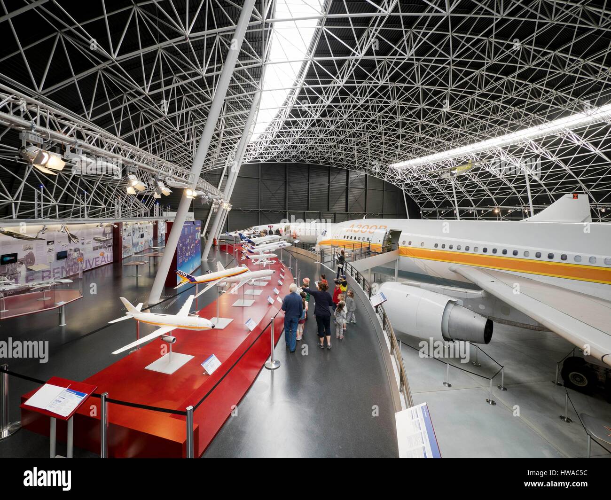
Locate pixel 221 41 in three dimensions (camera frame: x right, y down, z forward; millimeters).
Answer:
(-4868, -12122, 14805)

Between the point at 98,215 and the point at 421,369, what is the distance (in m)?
29.3

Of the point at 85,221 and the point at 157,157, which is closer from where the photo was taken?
the point at 157,157

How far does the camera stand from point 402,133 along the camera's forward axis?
3050 centimetres

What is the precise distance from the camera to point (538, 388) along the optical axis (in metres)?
8.67

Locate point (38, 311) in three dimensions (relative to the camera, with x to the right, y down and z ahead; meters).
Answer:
(-7.69, 1.77, 7.35)

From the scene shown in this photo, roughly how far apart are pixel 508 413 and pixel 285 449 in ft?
24.9

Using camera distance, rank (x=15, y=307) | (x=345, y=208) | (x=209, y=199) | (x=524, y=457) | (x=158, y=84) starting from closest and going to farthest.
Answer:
(x=524, y=457) < (x=15, y=307) < (x=158, y=84) < (x=209, y=199) < (x=345, y=208)

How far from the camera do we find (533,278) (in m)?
10.3

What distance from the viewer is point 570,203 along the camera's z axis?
1364cm

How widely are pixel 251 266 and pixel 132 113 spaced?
14413 millimetres

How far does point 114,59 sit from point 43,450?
1361 cm

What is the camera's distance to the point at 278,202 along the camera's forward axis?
144 ft

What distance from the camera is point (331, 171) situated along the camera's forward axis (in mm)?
46719

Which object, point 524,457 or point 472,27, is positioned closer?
point 524,457

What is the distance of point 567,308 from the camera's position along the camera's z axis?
7059 millimetres

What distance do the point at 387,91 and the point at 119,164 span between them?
2298 cm

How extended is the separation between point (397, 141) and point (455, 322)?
98.9 feet

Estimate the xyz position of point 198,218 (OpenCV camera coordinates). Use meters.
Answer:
(-17.34, -5.12, 41.19)

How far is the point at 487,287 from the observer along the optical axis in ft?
31.4

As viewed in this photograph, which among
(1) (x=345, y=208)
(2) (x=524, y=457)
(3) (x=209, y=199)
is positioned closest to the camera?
(2) (x=524, y=457)

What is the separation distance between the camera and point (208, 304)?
33.3 ft

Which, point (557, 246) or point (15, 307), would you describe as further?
point (557, 246)
